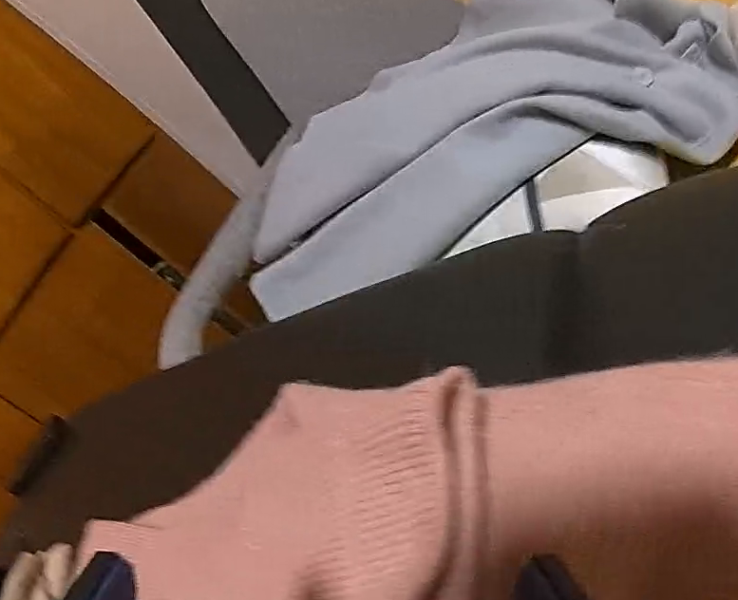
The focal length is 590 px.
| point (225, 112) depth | 110.9 centimetres. |
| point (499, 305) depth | 29.4 centimetres. |
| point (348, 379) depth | 34.3 centimetres. |
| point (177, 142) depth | 146.9 centimetres. |
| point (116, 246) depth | 124.6 centimetres. |
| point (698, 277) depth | 21.5 centimetres. |
